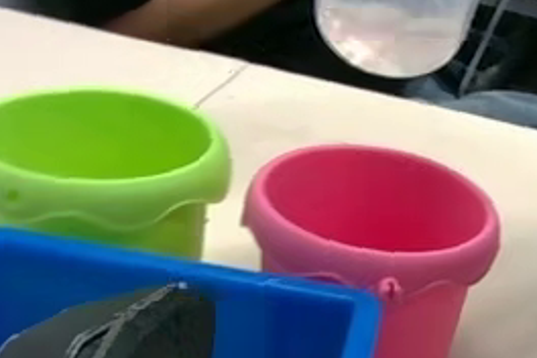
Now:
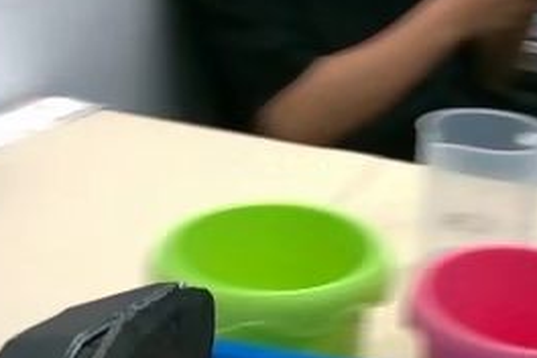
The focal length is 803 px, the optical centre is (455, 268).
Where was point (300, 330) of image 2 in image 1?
[119, 223]
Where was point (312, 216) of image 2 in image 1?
[148, 106]
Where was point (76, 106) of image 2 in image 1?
out of view
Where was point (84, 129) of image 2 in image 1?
out of view
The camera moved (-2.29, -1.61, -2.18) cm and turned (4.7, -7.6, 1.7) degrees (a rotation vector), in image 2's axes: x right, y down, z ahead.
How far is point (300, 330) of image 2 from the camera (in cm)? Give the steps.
Same point in image 1: (119, 223)
Lens distortion: small
Without the rotation = (119, 223) rotated by (-4.7, 7.6, -1.7) degrees = (238, 298)
Disparity in x = 238 − 300 = -62 px
Pixels from centre = 238 − 455 = -217 px
Depth = (focal length × move right − pixels from centre × move ahead) / disparity = (803 × (-2.29) − (-217) × (-2.18)) / (-62) = (-1838.87 − 473.06) / (-62) = -2311.93 / (-62) = 37.3 cm
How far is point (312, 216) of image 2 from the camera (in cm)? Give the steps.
Same point in image 1: (148, 106)
Lens distortion: small
Without the rotation = (148, 106) rotated by (-4.7, 7.6, -1.7) degrees = (264, 186)
Disparity in x = 264 − 312 = -48 px
Pixels from centre = 264 − 455 = -191 px
Depth = (focal length × move right − pixels from centre × move ahead) / disparity = (803 × (-2.29) − (-191) × (-2.18)) / (-48) = (-1838.87 − 416.38) / (-48) = -2255.25 / (-48) = 47.0 cm
